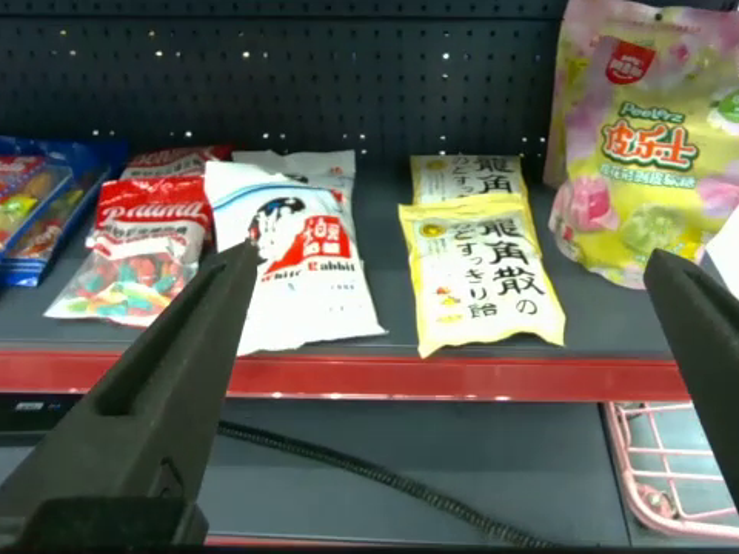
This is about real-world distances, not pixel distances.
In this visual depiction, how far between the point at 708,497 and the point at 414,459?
0.368 m

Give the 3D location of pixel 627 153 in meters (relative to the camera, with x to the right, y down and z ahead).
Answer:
(0.188, -0.090, 0.354)

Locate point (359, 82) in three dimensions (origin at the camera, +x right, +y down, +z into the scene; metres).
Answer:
(-0.007, -0.184, 0.488)

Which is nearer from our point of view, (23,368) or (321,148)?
(23,368)

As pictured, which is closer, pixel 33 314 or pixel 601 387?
pixel 601 387

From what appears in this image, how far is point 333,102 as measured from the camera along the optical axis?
1.657 ft

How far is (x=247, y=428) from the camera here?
2.203 ft

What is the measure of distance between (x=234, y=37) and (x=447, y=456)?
0.515 metres

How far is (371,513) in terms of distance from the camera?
1.949ft

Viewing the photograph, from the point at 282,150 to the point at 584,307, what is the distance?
1.122ft

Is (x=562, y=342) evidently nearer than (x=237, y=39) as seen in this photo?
Yes

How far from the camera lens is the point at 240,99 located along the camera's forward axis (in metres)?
0.515

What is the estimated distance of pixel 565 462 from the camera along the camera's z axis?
0.609 m

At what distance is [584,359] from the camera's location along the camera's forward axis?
36.1 cm

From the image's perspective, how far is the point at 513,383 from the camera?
0.363 m

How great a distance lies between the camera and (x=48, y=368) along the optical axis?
1.321 ft

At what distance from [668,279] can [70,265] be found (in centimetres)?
47.4
